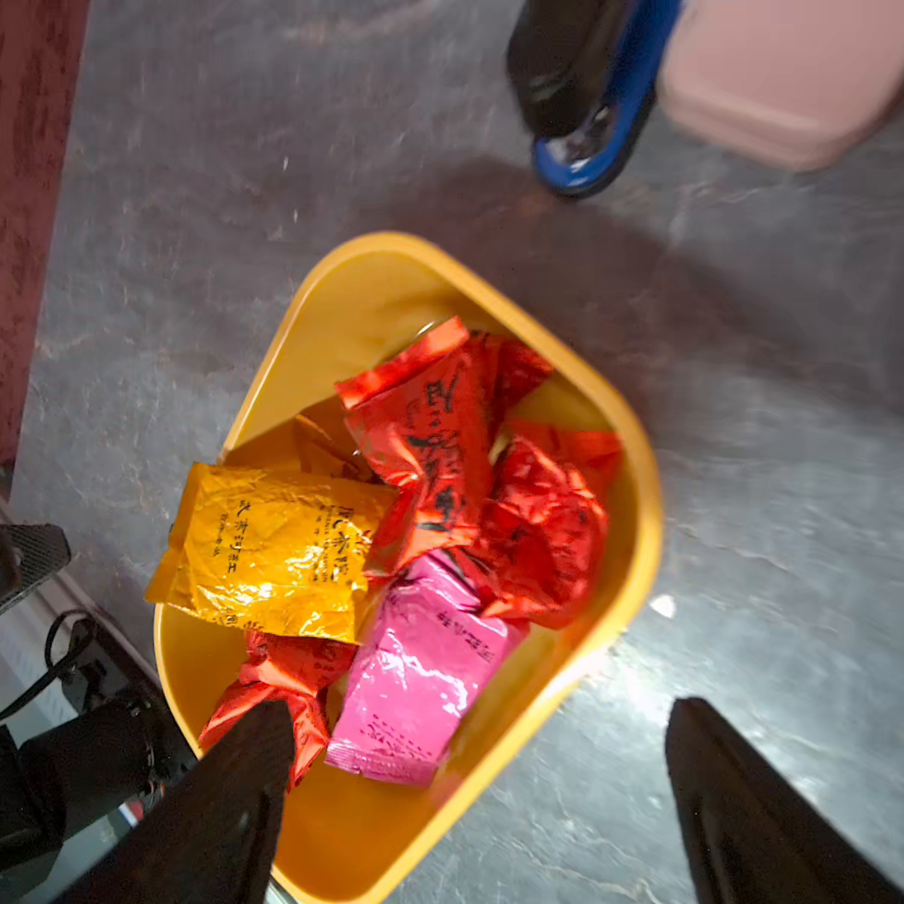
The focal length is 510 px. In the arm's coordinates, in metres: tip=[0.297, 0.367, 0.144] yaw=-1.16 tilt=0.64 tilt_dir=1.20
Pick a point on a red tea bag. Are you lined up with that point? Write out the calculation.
Red tea bag: pixel (533, 557)
Where the gripper would land if it went straight down: (584, 615)
Error right in the image ≈ -0.023 m
Error up in the image ≈ 0.011 m
Image right, in the arm's axes = (cos(yaw), sin(yaw)) = (cos(-1.16), sin(-1.16)) = (0.399, -0.917)
Image up, in the arm's axes = (-sin(yaw), cos(yaw)) = (0.917, 0.399)
Move = error right × image right + error up × image up = -0.023 × (0.399, -0.917) + 0.011 × (0.917, 0.399) = (0.001, 0.025) m
New position = tip + move = (0.297, 0.367) + (0.001, 0.025) = (0.298, 0.392) m
Length of the move = √(0.001² + 0.025²) = 0.025 m
Lined up (within 0.02 m)? 0.025 ≥ 0.02, so no
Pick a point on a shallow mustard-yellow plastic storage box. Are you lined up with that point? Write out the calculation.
Shallow mustard-yellow plastic storage box: pixel (362, 826)
Where the gripper would land if it went straight down: (584, 615)
Error right in the image ≈ -0.110 m
Error up in the image ≈ -0.118 m
Image right, in the arm's axes = (cos(yaw), sin(yaw)) = (cos(-1.16), sin(-1.16)) = (0.399, -0.917)
Image up, in the arm's axes = (-sin(yaw), cos(yaw)) = (0.917, 0.399)
Move = error right × image right + error up × image up = -0.110 × (0.399, -0.917) + (-0.118) × (0.917, 0.399) = (-0.152, 0.054) m
New position = tip + move = (0.297, 0.367) + (-0.152, 0.054) = (0.145, 0.421) m
Length of the move = √((-0.152)² + 0.054²) = 0.161 m
Lined up (within 0.02 m)? 0.161 ≥ 0.02, so no
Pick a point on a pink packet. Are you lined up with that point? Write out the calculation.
Pink packet: pixel (432, 654)
Where the gripper would land if it went straight down: (584, 615)
Error right in the image ≈ -0.065 m
Error up in the image ≈ -0.029 m
Image right, in the arm's axes = (cos(yaw), sin(yaw)) = (cos(-1.16), sin(-1.16)) = (0.399, -0.917)
Image up, in the arm's axes = (-sin(yaw), cos(yaw)) = (0.917, 0.399)
Move = error right × image right + error up × image up = -0.065 × (0.399, -0.917) + (-0.029) × (0.917, 0.399) = (-0.053, 0.048) m
New position = tip + move = (0.297, 0.367) + (-0.053, 0.048) = (0.244, 0.415) m
Length of the move = √((-0.053)² + 0.048²) = 0.072 m
Lined up (within 0.02 m)? 0.072 ≥ 0.02, so no
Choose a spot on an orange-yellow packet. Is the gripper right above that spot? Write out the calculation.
Orange-yellow packet: pixel (262, 566)
Where the gripper would land if it went straight down: (584, 615)
Error right in the image ≈ -0.120 m
Error up in the image ≈ 0.005 m
Image right, in the arm's axes = (cos(yaw), sin(yaw)) = (cos(-1.16), sin(-1.16)) = (0.399, -0.917)
Image up, in the arm's axes = (-sin(yaw), cos(yaw)) = (0.917, 0.399)
Move = error right × image right + error up × image up = -0.120 × (0.399, -0.917) + 0.005 × (0.917, 0.399) = (-0.043, 0.112) m
New position = tip + move = (0.297, 0.367) + (-0.043, 0.112) = (0.254, 0.479) m
Length of the move = √((-0.043)² + 0.112²) = 0.120 m
Lined up (within 0.02 m)? 0.120 ≥ 0.02, so no
